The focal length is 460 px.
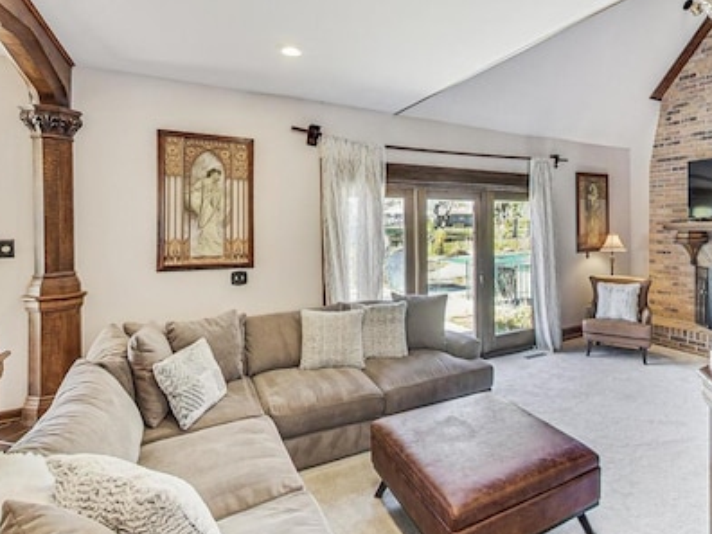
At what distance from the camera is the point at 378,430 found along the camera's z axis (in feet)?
7.88

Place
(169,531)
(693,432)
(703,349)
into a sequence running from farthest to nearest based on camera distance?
1. (703,349)
2. (693,432)
3. (169,531)

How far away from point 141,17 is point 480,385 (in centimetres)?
318

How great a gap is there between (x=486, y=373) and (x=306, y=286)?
69.0 inches

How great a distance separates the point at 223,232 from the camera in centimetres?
396

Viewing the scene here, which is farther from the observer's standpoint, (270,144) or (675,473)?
(270,144)

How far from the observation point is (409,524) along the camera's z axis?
7.38 ft

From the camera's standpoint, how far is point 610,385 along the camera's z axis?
13.0ft

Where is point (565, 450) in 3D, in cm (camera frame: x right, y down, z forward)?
(96, 83, 198)

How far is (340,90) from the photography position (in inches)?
152

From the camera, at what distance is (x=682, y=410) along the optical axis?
3300 mm

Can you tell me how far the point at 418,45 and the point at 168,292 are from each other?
2.62 meters

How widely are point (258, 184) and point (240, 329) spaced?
131cm

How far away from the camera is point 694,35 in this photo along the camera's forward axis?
15.5 ft

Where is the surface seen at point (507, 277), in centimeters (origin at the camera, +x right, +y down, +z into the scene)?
(181, 13, 521)

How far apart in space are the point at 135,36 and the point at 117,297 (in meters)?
1.83

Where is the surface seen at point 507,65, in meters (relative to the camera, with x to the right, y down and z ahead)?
(1.46, -1.90, 4.19)

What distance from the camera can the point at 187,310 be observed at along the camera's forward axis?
3923mm

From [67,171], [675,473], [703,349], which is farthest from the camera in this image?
[703,349]

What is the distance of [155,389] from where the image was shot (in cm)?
258

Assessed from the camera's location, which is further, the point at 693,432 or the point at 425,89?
the point at 425,89

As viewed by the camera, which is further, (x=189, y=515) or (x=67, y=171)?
(x=67, y=171)

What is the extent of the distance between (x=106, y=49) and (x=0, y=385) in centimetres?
238
